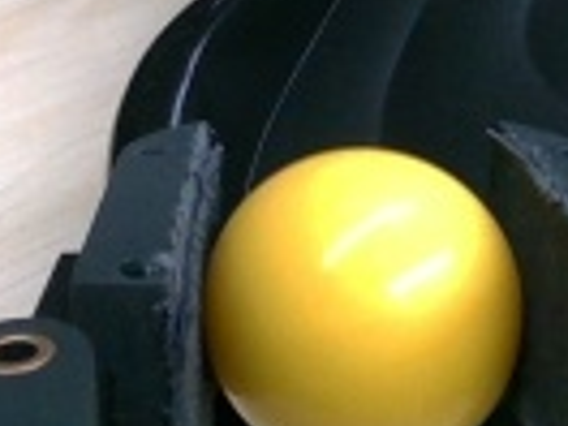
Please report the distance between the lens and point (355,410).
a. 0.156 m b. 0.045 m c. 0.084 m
c.
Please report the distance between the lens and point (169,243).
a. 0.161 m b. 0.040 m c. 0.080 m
c.
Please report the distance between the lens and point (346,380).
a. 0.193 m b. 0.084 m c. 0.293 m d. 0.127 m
b.
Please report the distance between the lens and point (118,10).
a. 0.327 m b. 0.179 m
a.
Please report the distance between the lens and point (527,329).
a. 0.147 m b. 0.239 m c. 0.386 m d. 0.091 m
d.
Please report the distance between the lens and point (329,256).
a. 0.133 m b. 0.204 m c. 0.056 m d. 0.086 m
d.
